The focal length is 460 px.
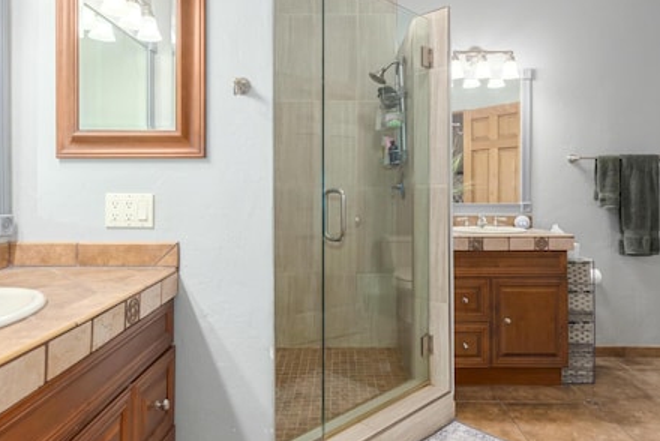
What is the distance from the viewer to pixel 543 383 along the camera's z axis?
2.77 meters

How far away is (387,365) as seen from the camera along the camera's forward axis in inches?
91.2

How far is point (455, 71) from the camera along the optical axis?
10.4ft

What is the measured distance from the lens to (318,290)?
2.13m

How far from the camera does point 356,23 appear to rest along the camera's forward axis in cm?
220

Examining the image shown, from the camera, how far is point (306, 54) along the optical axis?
1.96m

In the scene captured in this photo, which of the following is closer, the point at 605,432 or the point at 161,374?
the point at 161,374

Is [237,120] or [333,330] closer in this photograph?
[237,120]

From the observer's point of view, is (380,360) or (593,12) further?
(593,12)

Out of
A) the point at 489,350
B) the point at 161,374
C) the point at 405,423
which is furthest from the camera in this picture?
the point at 489,350

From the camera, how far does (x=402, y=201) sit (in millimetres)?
2435

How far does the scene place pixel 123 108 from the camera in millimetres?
1522

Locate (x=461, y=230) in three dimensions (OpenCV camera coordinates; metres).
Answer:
(0.83, 0.06, 2.93)

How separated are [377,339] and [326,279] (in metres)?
0.45

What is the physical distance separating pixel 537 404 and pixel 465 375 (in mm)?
403

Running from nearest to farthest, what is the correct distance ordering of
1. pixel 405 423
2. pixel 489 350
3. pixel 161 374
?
pixel 161 374 < pixel 405 423 < pixel 489 350

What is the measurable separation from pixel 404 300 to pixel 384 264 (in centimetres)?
21

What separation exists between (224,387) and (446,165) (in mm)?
1444

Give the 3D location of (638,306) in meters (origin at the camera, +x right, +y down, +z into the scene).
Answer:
(2.10, 0.58, 3.19)

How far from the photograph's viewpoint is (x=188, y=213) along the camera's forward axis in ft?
5.03

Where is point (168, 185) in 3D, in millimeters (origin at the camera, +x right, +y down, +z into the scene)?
(-534, -119, 1529)

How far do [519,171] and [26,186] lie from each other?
2.83 meters

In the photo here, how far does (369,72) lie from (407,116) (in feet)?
0.98
